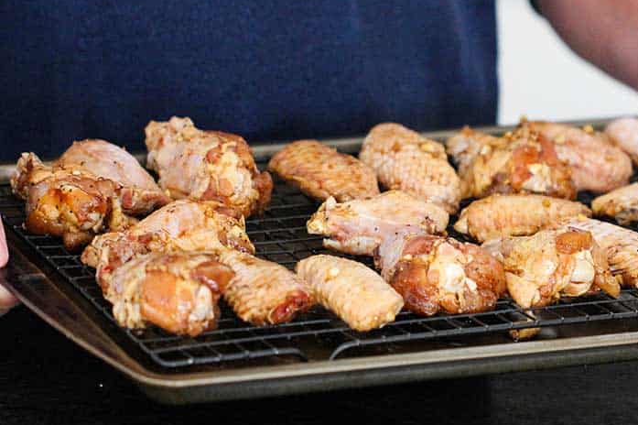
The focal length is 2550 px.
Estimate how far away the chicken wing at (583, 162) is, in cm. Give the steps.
Edges: (519, 124), (633, 173)
True span ≈ 7.5 cm
Apparent span = √((633 − 519)² + (173 − 124)²) = 124 px
Depth = focal length × true span ÷ apparent span = 2550 × 7.5 ÷ 124 = 154.2 cm
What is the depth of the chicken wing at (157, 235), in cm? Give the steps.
Edges: (82, 262), (244, 219)
True span ≈ 9.0 cm
Apparent span = √((244 − 82)² + (262 − 219)²) = 168 px
Depth = focal length × true span ÷ apparent span = 2550 × 9.0 ÷ 168 = 136.6 cm
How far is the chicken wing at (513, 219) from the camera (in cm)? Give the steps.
Edges: (453, 229), (586, 206)
True span ≈ 7.7 cm
Apparent span = √((586 − 453)² + (229 − 206)²) = 135 px
Depth = focal length × true span ÷ apparent span = 2550 × 7.7 ÷ 135 = 145.4 cm
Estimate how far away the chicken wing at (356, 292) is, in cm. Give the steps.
Edges: (305, 258), (391, 322)
True span ≈ 5.5 cm
Apparent span = √((391 − 305)² + (322 − 258)²) = 107 px
Depth = focal length × true span ÷ apparent span = 2550 × 5.5 ÷ 107 = 131.1 cm
